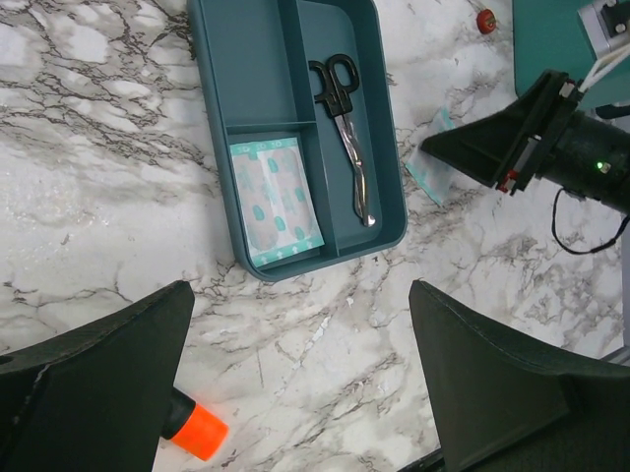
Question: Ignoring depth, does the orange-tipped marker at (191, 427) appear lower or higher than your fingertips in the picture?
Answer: In the picture, the orange-tipped marker at (191, 427) appears lower than the fingertips.

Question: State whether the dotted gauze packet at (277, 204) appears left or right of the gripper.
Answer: The dotted gauze packet at (277, 204)? left.

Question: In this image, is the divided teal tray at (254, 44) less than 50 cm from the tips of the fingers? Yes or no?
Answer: yes

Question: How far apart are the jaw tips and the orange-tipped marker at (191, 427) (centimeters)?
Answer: The orange-tipped marker at (191, 427) is 16.0 cm away.

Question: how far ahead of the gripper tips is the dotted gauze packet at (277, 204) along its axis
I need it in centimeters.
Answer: Close to 12.9 cm.

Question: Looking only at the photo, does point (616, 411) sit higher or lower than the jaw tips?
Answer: In the photo, point (616, 411) appears lower than the jaw tips.

